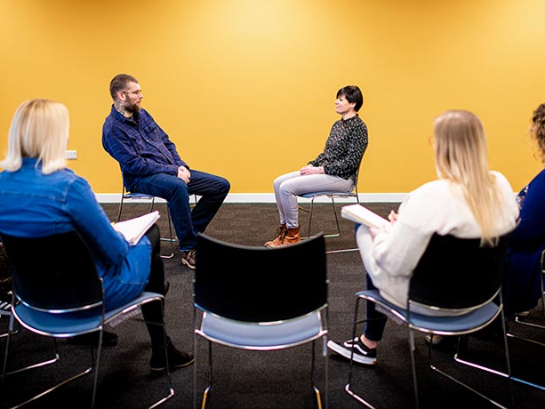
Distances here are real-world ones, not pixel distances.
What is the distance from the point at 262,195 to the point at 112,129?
251 cm

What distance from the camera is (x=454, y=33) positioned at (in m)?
5.95

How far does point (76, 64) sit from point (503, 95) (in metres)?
4.63

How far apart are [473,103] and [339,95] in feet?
7.79

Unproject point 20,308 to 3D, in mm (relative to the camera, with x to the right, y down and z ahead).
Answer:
(-993, 409, 2242)

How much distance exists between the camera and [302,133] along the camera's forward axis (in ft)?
20.2

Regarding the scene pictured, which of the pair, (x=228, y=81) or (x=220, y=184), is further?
(x=228, y=81)

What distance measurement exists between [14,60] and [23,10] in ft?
1.72

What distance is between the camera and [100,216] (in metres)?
2.06

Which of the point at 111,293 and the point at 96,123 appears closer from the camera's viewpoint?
the point at 111,293

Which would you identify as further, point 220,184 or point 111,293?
point 220,184

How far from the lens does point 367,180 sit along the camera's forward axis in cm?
626

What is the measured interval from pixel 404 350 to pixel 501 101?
13.9 ft

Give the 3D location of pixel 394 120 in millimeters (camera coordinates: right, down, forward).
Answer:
(1338, -923, 6116)

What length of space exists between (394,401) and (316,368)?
0.42 meters

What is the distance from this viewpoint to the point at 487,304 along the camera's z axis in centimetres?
220

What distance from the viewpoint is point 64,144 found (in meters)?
2.14

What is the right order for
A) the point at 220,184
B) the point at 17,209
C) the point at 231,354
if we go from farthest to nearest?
the point at 220,184 > the point at 231,354 > the point at 17,209

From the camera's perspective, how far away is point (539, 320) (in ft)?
10.1

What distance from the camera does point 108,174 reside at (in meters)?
6.26

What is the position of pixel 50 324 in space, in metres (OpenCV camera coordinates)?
(-0.82, 0.44, 2.09)

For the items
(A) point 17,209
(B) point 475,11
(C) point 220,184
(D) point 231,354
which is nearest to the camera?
(A) point 17,209

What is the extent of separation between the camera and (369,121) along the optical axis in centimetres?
613
